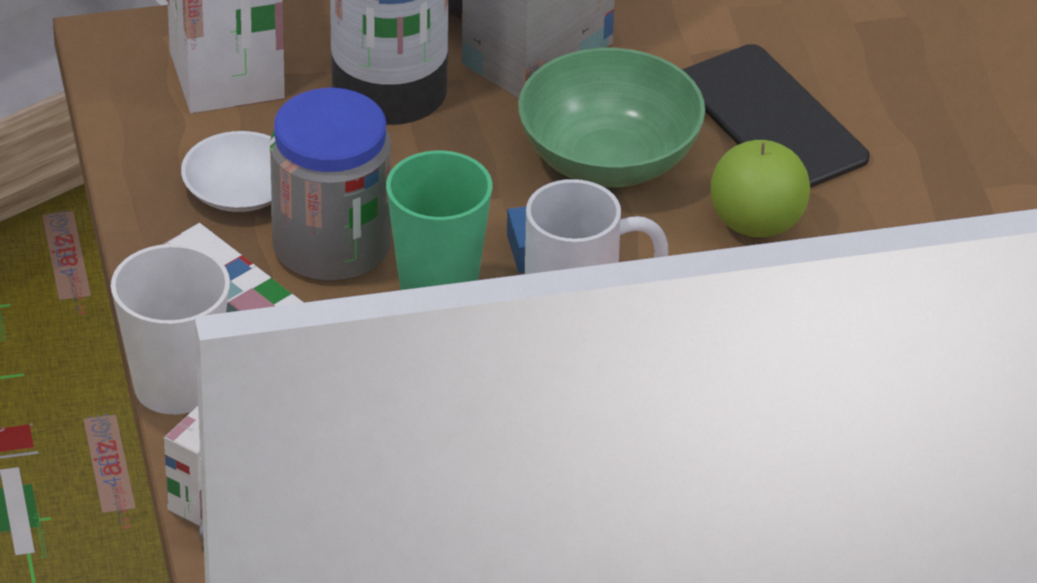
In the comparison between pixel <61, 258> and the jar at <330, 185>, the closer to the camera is the jar at <330, 185>.
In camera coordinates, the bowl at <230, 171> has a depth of 3.41 m.
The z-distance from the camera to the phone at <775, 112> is 3.46 m.
